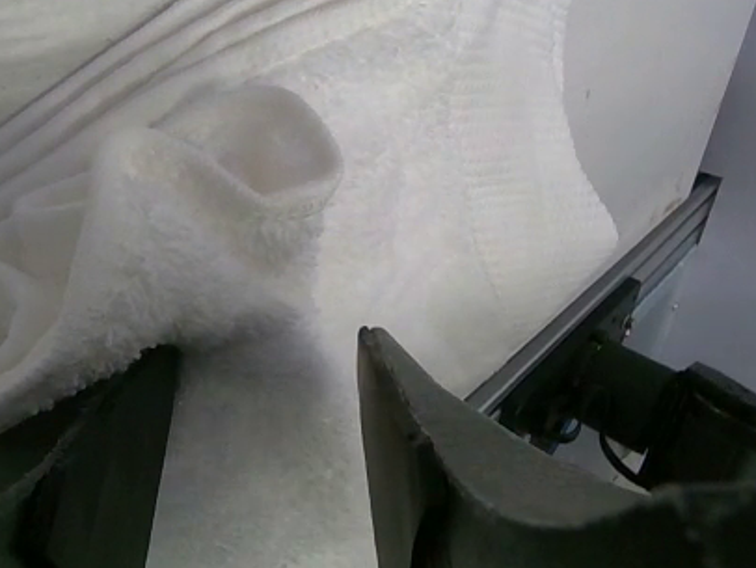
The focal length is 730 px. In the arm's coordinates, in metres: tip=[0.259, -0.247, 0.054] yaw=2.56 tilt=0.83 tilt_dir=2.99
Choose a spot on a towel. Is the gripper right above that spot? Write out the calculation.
Towel: pixel (323, 149)
Where the gripper would land: (264, 336)
Offset right in the picture ≈ 0.025 m
Offset up in the picture ≈ 0.031 m
Picture right, in the arm's axes = (cos(yaw), sin(yaw)) = (cos(2.56), sin(2.56)) = (-0.836, 0.549)
Picture up, in the arm's axes = (-sin(yaw), cos(yaw)) = (-0.549, -0.836)
Move = offset right × picture right + offset up × picture up = 0.025 × (-0.836, 0.549) + 0.031 × (-0.549, -0.836) = (-0.038, -0.012) m
New position = tip + move = (0.259, -0.247) + (-0.038, -0.012) = (0.221, -0.259) m
Distance to move = √((-0.038)² + (-0.012)²) = 0.040 m
Lined up (within 0.02 m)? 0.040 ≥ 0.02, so no
